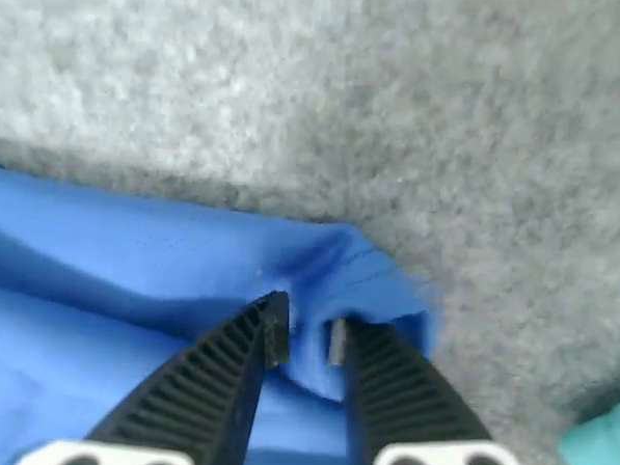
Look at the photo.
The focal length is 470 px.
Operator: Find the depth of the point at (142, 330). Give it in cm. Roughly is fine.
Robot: 13 cm
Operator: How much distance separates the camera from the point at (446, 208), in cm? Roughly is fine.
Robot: 12 cm
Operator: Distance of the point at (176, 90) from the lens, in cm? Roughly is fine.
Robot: 11 cm
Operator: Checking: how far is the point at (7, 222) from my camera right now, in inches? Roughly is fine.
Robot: 5 in
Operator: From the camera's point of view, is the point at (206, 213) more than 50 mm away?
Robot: yes
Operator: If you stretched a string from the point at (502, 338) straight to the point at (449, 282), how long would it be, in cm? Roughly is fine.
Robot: 3 cm
